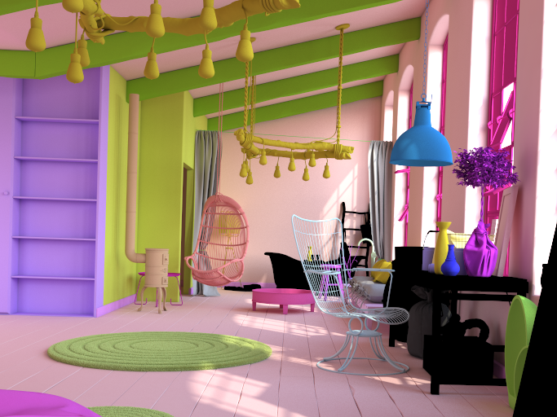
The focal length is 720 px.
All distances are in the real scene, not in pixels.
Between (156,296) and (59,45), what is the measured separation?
144 inches

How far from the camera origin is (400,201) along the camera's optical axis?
1189 centimetres

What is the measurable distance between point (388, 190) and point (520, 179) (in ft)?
22.9

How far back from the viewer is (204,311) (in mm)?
9704

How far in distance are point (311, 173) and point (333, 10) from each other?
6368mm

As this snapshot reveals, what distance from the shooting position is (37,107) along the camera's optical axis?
9.05 metres

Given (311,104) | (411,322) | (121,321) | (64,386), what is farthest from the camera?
(311,104)

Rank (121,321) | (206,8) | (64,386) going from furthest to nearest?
(121,321) → (64,386) → (206,8)

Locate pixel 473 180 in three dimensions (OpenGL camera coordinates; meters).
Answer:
(1.39, 0.20, -5.09)

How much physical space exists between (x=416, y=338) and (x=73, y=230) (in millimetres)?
4646

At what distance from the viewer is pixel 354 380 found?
5.25 meters

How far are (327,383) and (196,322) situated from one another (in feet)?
11.7

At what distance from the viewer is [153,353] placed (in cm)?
593

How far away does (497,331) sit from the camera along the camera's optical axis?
5.64m

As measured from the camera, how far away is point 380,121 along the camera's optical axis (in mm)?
14198

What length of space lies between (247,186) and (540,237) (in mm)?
9619

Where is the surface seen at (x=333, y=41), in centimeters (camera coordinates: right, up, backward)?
(76, 228, -1001)

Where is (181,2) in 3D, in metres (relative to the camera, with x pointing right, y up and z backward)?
(-0.97, 2.07, -7.48)

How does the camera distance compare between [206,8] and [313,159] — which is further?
[313,159]

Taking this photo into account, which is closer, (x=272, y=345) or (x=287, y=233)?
(x=272, y=345)

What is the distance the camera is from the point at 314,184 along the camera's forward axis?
1418 cm

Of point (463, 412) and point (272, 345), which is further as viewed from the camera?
point (272, 345)

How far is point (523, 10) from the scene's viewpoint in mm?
5415
